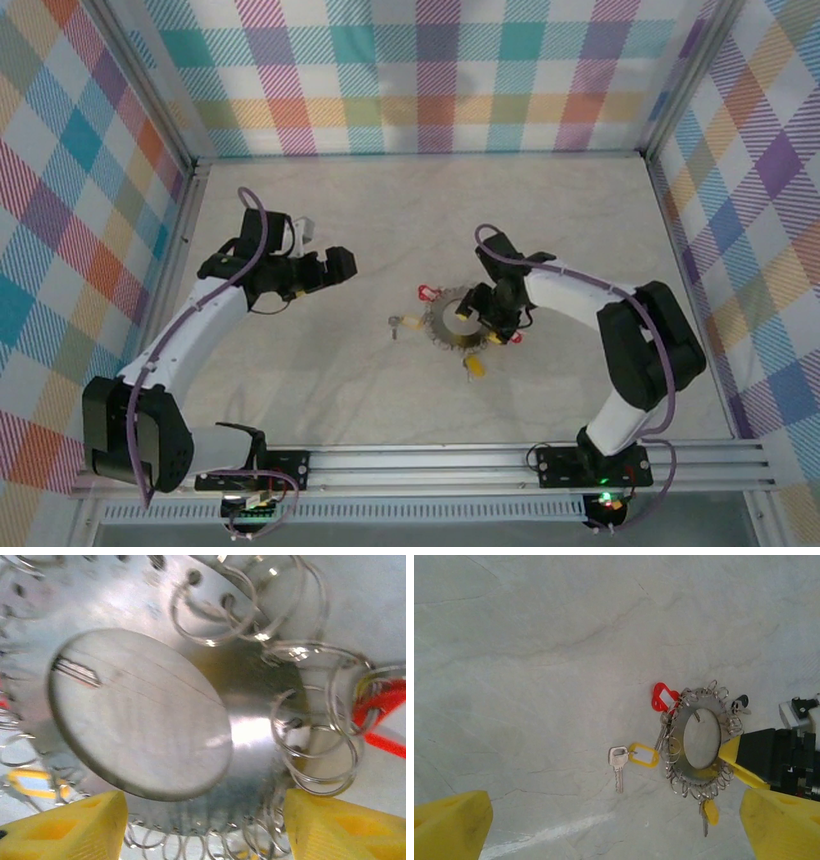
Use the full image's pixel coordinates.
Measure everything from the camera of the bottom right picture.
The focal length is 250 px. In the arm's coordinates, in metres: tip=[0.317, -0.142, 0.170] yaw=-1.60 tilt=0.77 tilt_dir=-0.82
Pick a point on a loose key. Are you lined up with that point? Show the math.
Loose key: at (617, 761)
Where the gripper would land if lowered vertically: (516, 757)
Gap right in the picture ≈ 0.105 m
Gap up in the picture ≈ -0.014 m
Picture right, in the arm's axes = (cos(yaw), sin(yaw)) = (cos(-1.60), sin(-1.60)) = (-0.029, -1.000)
Picture up, in the arm's axes = (-sin(yaw), cos(yaw)) = (1.000, -0.029)
Move = gap right × picture right + gap up × picture up = 0.105 × (-0.029, -1.000) + (-0.014) × (1.000, -0.029) = (-0.017, -0.105) m
Target = tip + move = (0.317, -0.142) + (-0.017, -0.105) = (0.300, -0.247) m
Distance to move = √((-0.017)² + (-0.105)²) = 0.106 m
Lined up (within 0.02 m)? 0.106 ≥ 0.02, so no
